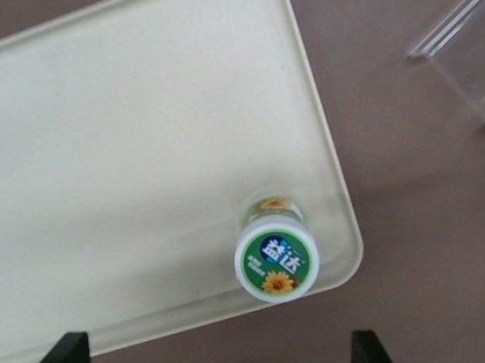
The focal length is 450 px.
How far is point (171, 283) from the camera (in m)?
0.378
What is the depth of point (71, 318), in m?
0.389
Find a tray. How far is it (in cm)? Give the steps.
Position in the image: (74, 167)
Endpoints: (55, 21), (151, 338)
Span in the image = sqrt((151 - 55)^2 + (338 - 21)^2) = 331 px
Actual span: about 27.3 cm
Depth = focal length * actual span / span in the image = 450 * 27.3 / 331 = 37.1 cm
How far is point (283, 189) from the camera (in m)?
0.358
